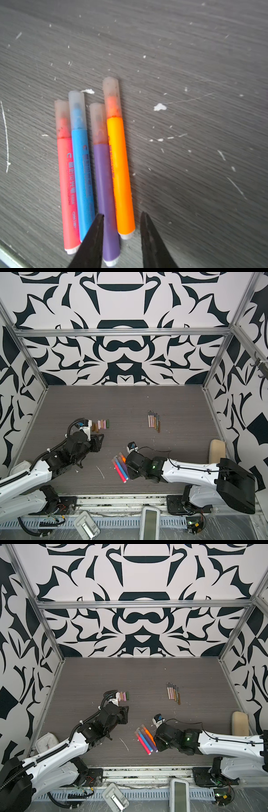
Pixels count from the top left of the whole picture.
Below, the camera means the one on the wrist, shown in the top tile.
[request] find the forward offset of the orange barrel seen at (120, 176) from the fingertips along the gripper's axis
a: 40 millimetres
b: 75 millimetres
[reply] a: 40 millimetres
[request] How far is the orange barrel seen at (120, 176) displaced sideways from the gripper fingers in millimetres?
[reply] 2 millimetres to the left
